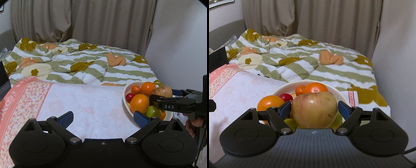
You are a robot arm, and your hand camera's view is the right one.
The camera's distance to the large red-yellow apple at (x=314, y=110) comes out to 4.3 inches.
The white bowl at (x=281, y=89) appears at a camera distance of 9.5 inches.
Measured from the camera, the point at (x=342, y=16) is 38.8 inches away.
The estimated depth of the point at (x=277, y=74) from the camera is 22.0 inches.
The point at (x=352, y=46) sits 48.4 inches from the camera.
